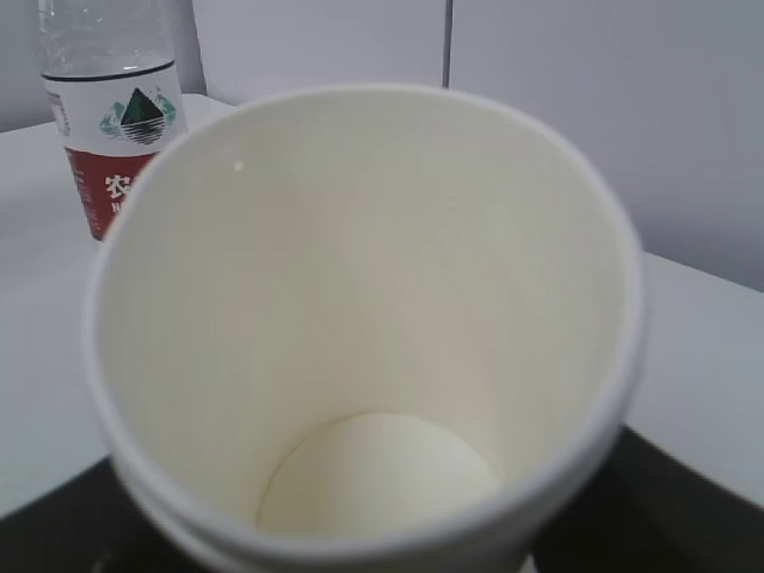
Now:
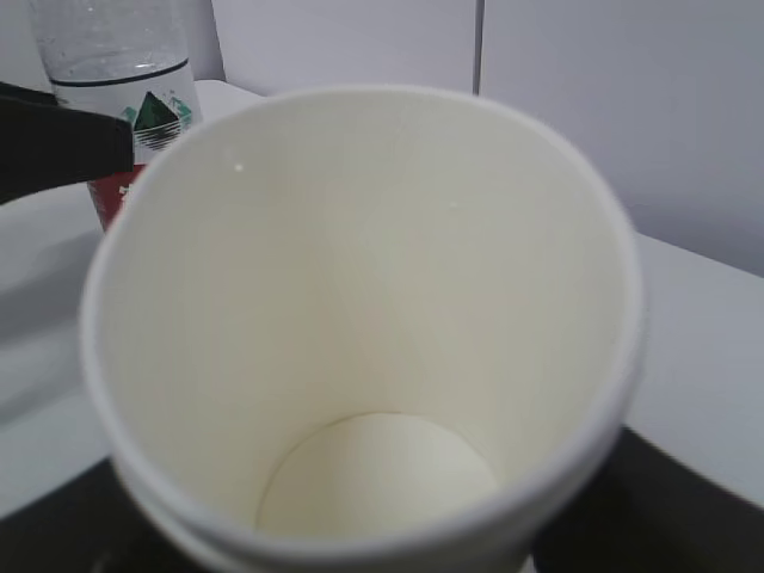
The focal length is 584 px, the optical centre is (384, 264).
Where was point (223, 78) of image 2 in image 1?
[203, 89]
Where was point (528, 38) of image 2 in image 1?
[492, 40]
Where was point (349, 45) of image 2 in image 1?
[324, 52]
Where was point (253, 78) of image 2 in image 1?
[232, 87]
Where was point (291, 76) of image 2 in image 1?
[270, 84]
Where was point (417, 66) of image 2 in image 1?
[390, 69]
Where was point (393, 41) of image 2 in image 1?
[366, 46]
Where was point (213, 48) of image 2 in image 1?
[192, 59]
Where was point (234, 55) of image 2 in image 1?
[213, 65]
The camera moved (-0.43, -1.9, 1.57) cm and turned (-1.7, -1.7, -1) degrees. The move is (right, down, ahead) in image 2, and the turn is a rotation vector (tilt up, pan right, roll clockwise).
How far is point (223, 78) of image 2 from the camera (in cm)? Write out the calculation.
Same point in image 1: (203, 89)
Lens distortion: small
Corrected for the turn = (203, 89) rotated by (1.7, 1.7, 1) degrees = (223, 69)
Disparity in y = 69 - 78 = -9 px, too small to triangulate
Estimated depth ≈ 77.2 cm
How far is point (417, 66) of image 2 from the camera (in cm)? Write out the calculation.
Same point in image 1: (390, 69)
Lens distortion: small
Corrected for the turn = (390, 69) rotated by (1.7, 1.7, 1) degrees = (411, 50)
Disparity in y = 50 - 66 = -16 px
Pixels from centre = 50 - 264 = -214 px
Depth = (focal length · move down - pixels from centre · move ahead) / disparity = (584 · (-1.9) - (-214) · 1.57) / (-16) = (-1109.6 - (-335.98)) / (-16) = -773.62 / (-16) = 48.4 cm
